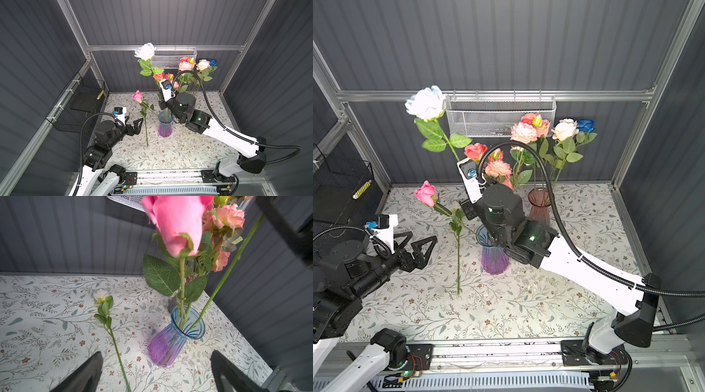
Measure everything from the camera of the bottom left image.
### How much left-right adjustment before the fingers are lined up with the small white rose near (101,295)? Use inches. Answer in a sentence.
The side-to-side move that centers the gripper on the small white rose near (101,295) is 8.9 in left.

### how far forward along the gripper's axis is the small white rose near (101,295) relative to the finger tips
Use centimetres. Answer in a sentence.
The small white rose near (101,295) lies ahead of the gripper tips, along the gripper axis, by 35.3 cm.

